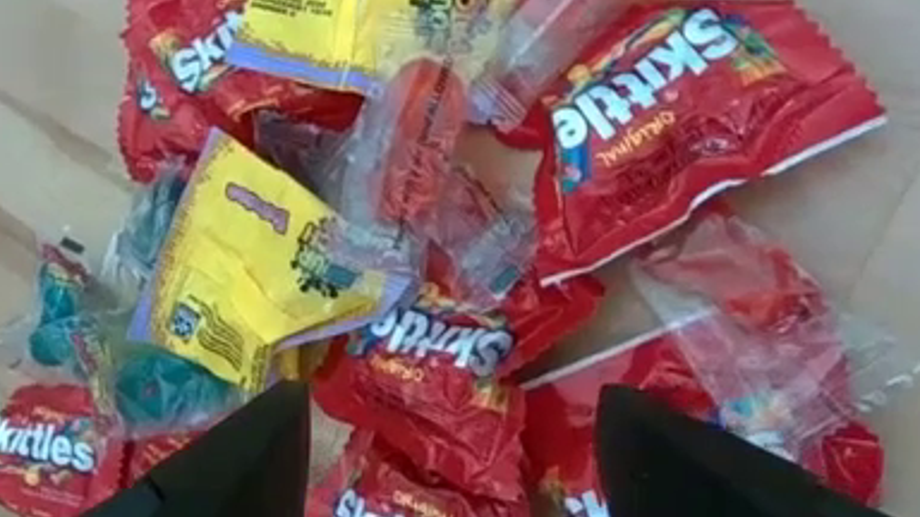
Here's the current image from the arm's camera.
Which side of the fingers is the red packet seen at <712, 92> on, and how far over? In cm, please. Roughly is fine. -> 7 to the right
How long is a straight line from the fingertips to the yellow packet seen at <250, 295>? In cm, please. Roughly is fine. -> 14
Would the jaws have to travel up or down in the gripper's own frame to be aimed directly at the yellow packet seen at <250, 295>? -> down
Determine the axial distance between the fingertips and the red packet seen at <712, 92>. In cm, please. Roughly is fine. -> 9
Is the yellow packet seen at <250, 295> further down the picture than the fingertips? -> no
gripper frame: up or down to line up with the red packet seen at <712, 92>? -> up
